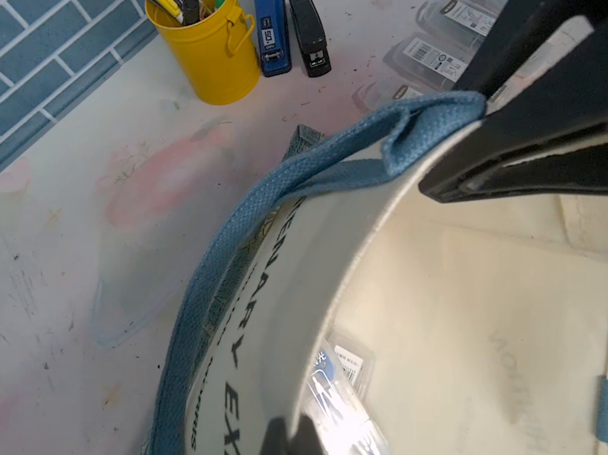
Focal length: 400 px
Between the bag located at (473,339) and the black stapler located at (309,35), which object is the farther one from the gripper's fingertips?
The black stapler.

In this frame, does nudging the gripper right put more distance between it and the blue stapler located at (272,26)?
Yes.

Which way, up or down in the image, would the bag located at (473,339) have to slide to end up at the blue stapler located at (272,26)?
Up.

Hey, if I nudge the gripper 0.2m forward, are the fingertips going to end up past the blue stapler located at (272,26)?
No.

